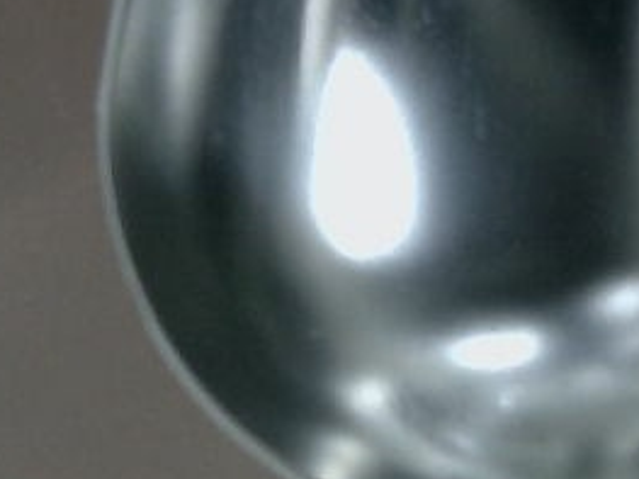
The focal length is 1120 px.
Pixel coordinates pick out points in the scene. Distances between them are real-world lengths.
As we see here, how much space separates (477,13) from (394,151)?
0.074ft

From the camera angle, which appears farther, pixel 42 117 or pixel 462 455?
pixel 42 117

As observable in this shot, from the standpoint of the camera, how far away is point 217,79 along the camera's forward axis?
15.7cm

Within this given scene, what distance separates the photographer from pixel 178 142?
0.157 metres

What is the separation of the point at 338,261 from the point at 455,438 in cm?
2.8

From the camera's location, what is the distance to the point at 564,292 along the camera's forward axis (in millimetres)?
149

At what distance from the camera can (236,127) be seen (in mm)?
155

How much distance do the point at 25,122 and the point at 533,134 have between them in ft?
0.727

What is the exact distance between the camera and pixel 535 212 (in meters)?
0.150

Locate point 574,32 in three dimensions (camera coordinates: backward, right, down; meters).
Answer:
(-0.152, 0.035, -0.028)

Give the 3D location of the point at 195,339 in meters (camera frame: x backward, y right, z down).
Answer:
(-0.152, -0.016, 0.013)

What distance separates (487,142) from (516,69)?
11 mm

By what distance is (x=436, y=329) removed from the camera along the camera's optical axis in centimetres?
14.9

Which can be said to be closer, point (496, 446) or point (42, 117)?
point (496, 446)

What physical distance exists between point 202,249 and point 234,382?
0.019 meters

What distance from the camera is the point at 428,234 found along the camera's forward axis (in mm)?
151

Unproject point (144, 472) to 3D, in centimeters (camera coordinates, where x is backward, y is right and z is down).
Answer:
(-35.8, -5.4, 7.3)

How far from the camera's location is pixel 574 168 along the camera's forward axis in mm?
150

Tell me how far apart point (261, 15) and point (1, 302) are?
0.216 meters

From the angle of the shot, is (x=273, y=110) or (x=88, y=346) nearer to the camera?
(x=273, y=110)

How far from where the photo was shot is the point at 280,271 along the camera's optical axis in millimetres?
152
